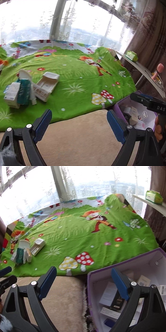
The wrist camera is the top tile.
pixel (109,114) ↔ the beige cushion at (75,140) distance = 108 mm
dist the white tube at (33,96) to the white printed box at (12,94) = 64 mm
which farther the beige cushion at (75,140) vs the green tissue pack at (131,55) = The green tissue pack
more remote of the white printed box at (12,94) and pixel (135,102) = Pixel (135,102)
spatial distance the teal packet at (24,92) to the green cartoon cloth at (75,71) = 253 mm
